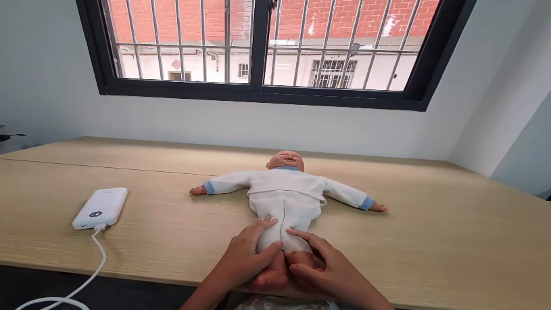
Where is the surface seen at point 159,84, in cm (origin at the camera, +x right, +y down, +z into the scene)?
(-49.7, -39.7, 86.9)

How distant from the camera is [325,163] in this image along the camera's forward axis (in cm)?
107.9

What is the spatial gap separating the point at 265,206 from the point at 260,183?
4.16 inches

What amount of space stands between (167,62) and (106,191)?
606.0 centimetres

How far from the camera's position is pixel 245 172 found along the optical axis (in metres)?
0.584

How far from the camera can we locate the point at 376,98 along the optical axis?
3.463ft

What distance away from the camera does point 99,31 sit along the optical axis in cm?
79.7

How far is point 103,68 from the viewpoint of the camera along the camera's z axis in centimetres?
85.6

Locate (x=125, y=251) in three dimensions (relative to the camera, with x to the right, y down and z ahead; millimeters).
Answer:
(-256, 218, 342)

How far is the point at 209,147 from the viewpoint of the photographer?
122.0 centimetres

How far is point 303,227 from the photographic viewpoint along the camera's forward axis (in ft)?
1.342

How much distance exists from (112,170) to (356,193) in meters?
0.852

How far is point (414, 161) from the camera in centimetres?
107.8

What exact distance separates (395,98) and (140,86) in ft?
3.700

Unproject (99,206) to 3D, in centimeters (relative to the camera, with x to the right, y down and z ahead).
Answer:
(-37.1, 14.5, 41.8)

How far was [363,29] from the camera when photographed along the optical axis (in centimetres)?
363.7

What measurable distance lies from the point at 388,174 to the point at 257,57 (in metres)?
0.840
